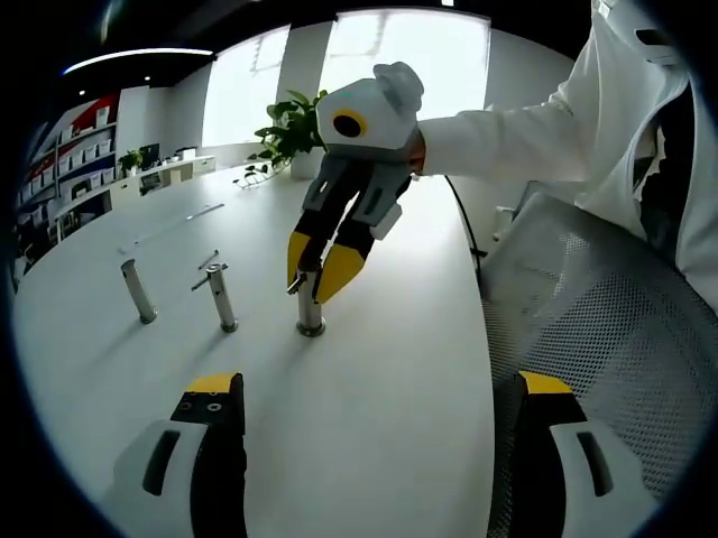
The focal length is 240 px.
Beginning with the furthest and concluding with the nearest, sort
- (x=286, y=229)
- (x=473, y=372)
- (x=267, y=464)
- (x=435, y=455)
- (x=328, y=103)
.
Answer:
(x=286, y=229), (x=473, y=372), (x=328, y=103), (x=435, y=455), (x=267, y=464)

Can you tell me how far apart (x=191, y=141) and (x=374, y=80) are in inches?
186.13

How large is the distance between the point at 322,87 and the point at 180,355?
284.8 centimetres

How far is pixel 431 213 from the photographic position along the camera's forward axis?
605 mm

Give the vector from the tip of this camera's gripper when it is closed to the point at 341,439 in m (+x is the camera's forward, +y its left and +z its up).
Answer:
(0.009, 0.024, -0.047)

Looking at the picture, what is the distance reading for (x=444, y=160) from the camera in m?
0.215

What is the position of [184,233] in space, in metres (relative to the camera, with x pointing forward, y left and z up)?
(0.335, 0.351, 0.076)

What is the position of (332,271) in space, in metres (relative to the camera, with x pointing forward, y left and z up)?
(0.175, 0.030, 0.002)

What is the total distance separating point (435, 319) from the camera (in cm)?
24.1

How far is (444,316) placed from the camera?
0.247 m

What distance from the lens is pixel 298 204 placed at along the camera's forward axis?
52.4 cm

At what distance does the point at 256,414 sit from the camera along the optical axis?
0.414 ft

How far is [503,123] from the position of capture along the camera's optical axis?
0.188m

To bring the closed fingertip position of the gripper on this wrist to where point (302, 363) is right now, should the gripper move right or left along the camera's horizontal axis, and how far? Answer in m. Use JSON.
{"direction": "left", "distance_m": 0.059}

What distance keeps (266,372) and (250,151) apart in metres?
3.385

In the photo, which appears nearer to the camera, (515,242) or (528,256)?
(528,256)

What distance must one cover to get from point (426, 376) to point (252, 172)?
74.3cm

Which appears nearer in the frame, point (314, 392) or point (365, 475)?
point (365, 475)

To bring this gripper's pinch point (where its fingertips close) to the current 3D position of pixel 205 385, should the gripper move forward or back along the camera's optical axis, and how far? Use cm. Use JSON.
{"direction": "back", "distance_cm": 4.0}

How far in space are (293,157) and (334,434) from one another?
812mm

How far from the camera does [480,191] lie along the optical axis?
81.17 inches

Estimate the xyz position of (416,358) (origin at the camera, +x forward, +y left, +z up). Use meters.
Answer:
(0.194, -0.038, -0.072)

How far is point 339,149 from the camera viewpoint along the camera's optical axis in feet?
0.608

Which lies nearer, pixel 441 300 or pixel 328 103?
pixel 328 103

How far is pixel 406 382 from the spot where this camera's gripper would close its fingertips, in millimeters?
65

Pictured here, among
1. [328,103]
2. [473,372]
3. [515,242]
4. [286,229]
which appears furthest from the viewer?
[286,229]

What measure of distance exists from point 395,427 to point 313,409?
0.187 feet
